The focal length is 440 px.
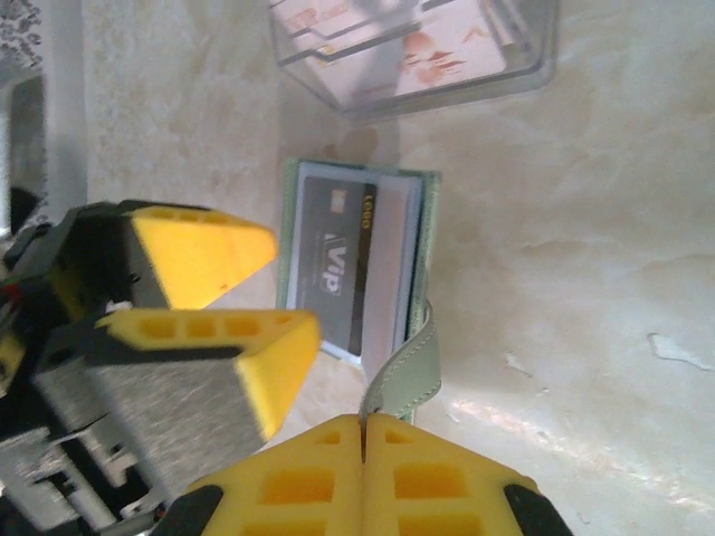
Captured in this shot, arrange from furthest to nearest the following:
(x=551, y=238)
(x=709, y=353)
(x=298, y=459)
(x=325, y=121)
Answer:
1. (x=325, y=121)
2. (x=551, y=238)
3. (x=709, y=353)
4. (x=298, y=459)

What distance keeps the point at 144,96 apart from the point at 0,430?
0.39 m

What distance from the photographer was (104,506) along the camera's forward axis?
0.13 meters

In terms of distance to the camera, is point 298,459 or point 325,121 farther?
point 325,121

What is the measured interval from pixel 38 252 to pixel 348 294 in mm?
128

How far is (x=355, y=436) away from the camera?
3.14 inches

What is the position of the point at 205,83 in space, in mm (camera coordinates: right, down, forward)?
(-117, -145, 335)

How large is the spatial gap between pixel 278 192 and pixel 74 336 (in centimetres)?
17.7

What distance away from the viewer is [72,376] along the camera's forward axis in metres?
0.11

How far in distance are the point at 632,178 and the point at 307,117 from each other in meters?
0.17

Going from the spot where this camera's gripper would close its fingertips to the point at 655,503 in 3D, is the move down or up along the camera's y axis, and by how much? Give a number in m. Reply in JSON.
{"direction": "down", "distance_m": 0.039}

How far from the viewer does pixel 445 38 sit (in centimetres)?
15.4

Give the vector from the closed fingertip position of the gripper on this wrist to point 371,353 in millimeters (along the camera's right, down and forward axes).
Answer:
(6, 4, 120)

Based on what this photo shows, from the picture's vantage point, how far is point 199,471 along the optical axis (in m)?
0.13

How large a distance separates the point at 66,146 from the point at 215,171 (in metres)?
0.43

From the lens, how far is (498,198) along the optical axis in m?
0.17

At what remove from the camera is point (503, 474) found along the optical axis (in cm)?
6.6

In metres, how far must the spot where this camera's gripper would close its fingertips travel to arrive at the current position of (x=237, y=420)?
0.05

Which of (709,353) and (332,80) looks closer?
(709,353)

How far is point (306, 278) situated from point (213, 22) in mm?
215

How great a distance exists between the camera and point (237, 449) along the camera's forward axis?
12.8 centimetres

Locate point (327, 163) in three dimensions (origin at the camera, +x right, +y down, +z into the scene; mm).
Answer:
(-16, -57, 231)

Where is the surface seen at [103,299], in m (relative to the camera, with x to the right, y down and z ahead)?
(-0.107, 0.011, 0.184)

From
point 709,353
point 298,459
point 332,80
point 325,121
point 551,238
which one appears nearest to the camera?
point 298,459

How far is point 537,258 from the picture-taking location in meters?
0.16

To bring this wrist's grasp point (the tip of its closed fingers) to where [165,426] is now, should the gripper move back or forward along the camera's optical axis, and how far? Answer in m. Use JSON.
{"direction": "forward", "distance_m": 0.022}

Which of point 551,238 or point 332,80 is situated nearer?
point 551,238
